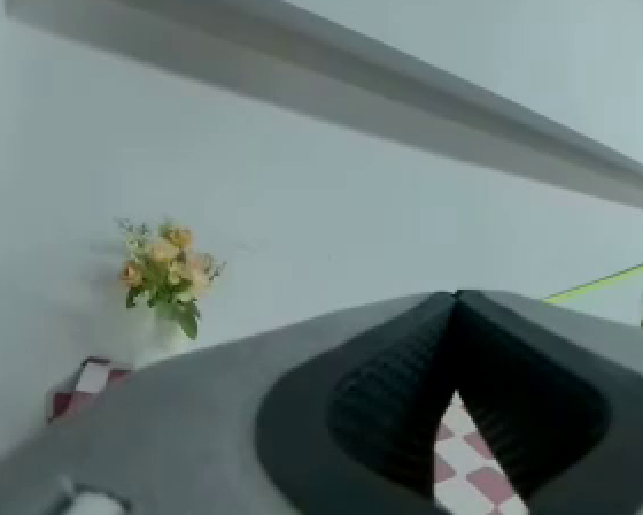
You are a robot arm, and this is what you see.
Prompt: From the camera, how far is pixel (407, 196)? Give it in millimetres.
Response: 818 millimetres

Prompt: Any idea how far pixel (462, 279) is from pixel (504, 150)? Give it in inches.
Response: 15.4 inches

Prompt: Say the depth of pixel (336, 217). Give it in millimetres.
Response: 784 millimetres

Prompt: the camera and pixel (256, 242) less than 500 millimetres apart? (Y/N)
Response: N

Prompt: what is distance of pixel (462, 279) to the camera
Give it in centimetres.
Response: 93.3 centimetres

